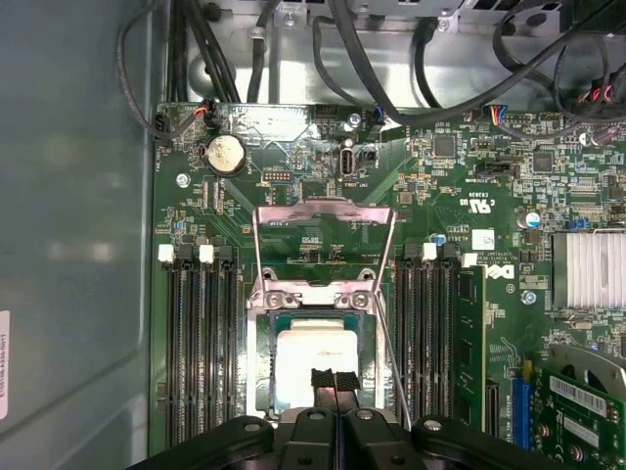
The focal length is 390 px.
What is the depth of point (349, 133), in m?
0.22
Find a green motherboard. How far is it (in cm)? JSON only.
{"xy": [440, 219], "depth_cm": 22.0}
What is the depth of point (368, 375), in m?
0.21
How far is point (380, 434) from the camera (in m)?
0.10
